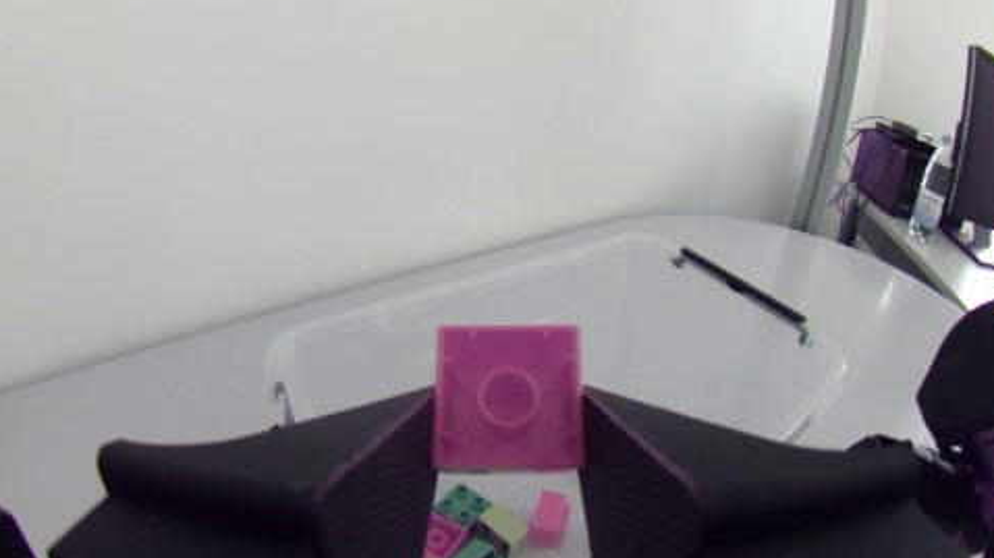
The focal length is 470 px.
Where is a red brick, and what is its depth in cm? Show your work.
Pixel: (509, 395)
Endpoints: (507, 326), (507, 469)
Apparent size = 469 − 326 = 143 px
True size ≈ 3.1 cm
Distance = focal length × true size / apparent size = 470 × 3.1 / 143 = 10.2 cm
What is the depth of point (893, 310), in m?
0.585
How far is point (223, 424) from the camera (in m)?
0.372
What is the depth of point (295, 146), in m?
0.474
